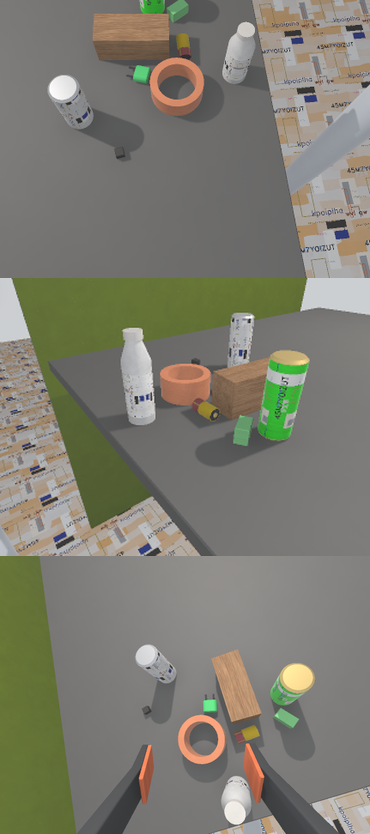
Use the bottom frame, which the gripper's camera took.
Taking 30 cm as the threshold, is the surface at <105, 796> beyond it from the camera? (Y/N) Y
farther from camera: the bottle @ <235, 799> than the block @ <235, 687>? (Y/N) N
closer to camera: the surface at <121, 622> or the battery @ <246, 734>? The battery @ <246, 734>
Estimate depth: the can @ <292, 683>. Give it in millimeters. 327 mm
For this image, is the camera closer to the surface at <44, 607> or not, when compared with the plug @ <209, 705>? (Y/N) N
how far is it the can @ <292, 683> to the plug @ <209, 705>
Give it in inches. 7.6 in
